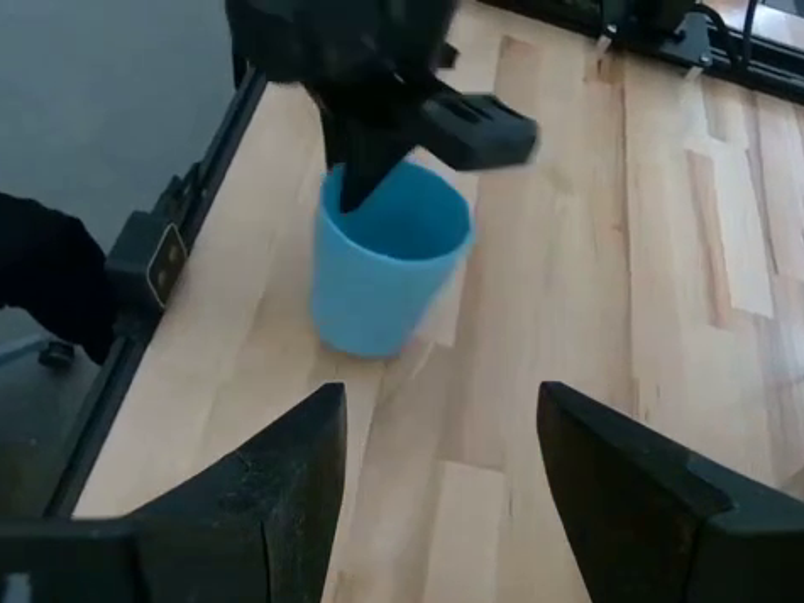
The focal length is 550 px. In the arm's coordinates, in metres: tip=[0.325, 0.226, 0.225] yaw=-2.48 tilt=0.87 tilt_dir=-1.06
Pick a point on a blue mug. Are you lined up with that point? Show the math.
Blue mug: pixel (369, 307)
Going straight down, the gripper lands at: (342, 535)
Offset right in the image ≈ 0.003 m
Offset up in the image ≈ 0.109 m
Image right, in the arm's axes = (cos(yaw), sin(yaw)) = (cos(-2.48), sin(-2.48)) = (-0.789, -0.614)
Image up, in the arm's axes = (-sin(yaw), cos(yaw)) = (0.614, -0.789)
Move = offset right × image right + offset up × image up = 0.003 × (-0.789, -0.614) + 0.109 × (0.614, -0.789) = (0.065, -0.088) m
Goal = tip + move = (0.325, 0.226) + (0.065, -0.088) = (0.390, 0.138) m
Distance to move = √(0.065² + (-0.088)²) = 0.109 m
Lined up (within 0.02 m)? 0.109 ≥ 0.02, so no
